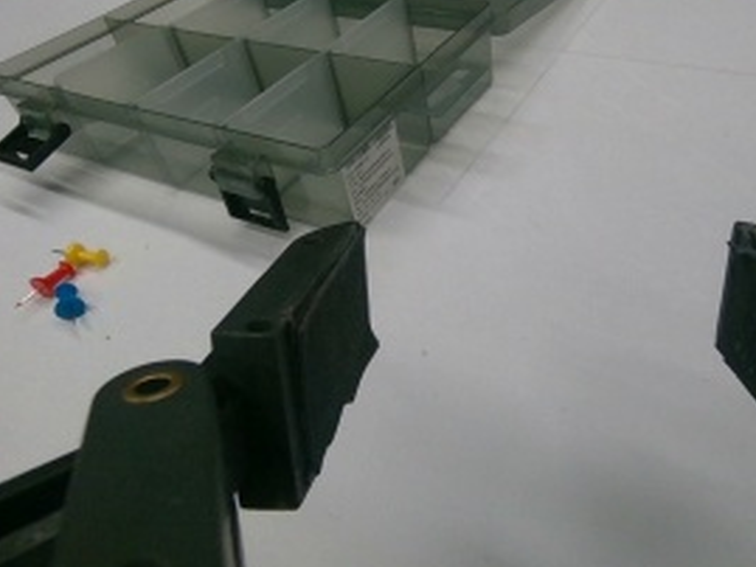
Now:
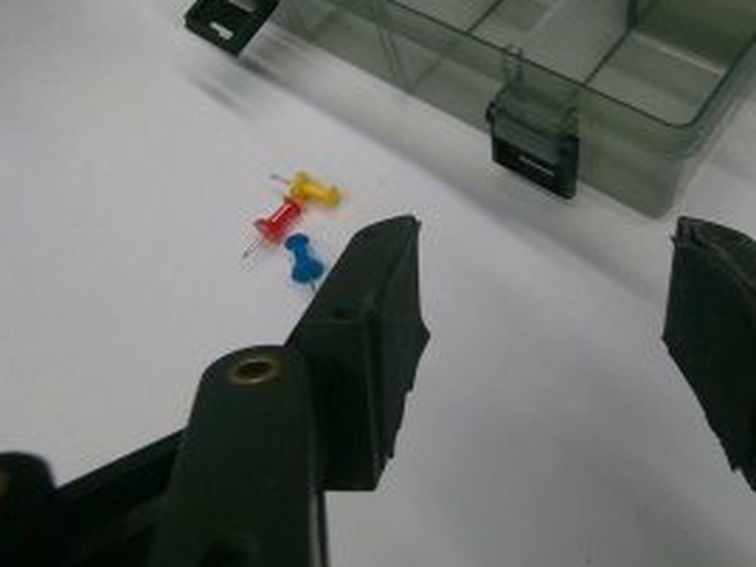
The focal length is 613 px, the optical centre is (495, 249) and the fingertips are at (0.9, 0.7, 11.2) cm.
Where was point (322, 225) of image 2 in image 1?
[92, 281]
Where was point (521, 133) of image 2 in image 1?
[236, 183]
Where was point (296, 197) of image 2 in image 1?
[72, 263]
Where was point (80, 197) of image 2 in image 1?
out of view
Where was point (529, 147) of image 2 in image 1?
[243, 192]
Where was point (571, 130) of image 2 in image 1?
[266, 173]
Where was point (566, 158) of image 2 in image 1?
[266, 194]
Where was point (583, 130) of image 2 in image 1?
[278, 174]
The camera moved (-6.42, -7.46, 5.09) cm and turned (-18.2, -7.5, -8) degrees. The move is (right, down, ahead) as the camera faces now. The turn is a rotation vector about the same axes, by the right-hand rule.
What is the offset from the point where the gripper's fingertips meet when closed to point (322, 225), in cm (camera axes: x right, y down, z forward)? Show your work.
In image 1: (92, 281)
Lens distortion: small
With the camera's turn undone = (92, 281) rotated by (18.2, 7.5, 8) degrees = (196, 37)
Disparity in y = 37 - 225 = -188 px
Pixels from centre = 37 - 249 = -212 px
Depth = (focal length * move down - pixels from centre * move ahead) / disparity = (613 * (-7.46) - (-212) * 5.09) / (-188) = (-4572.98 - (-1079.08)) / (-188) = -3493.9 / (-188) = 18.6 cm
Right of the camera = (x - centre x) * depth / focal length = (322 - 495) * 18.6 / 613 = -5.2 cm
Down from the camera = (y - centre y) * depth / focal length = (225 - 249) * 18.6 / 613 = -0.7 cm
From the fingertips = (right, down, depth) - fingertips = (-5.2, -0.7, 18.6) - (0.9, 0.7, 11.2) = (-6.1, -1.4, 7.4) cm
Is that point where the fingertips would close? no
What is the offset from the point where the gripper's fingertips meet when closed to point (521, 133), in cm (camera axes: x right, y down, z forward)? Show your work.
In image 1: (236, 183)
Lens distortion: small
With the camera's turn undone = (236, 183) rotated by (18.2, 7.5, 8) degrees = (332, -53)
Disparity in x = 332 - 521 = -189 px
Pixels from centre = 332 - 495 = -163 px
Depth = (focal length * move right - pixels from centre * move ahead) / disparity = (613 * (-6.42) - (-163) * 5.09) / (-189) = (-3935.46 - (-829.67)) / (-189) = -3105.79 / (-189) = 16.4 cm
Right of the camera = (x - centre x) * depth / focal length = (521 - 495) * 16.4 / 613 = 0.7 cm
Down from the camera = (y - centre y) * depth / focal length = (133 - 249) * 16.4 / 613 = -3.1 cm
From the fingertips = (right, down, depth) - fingertips = (0.7, -3.1, 16.4) - (0.9, 0.7, 11.2) = (-0.2, -3.8, 5.2) cm
Is that point where the fingertips would close? no
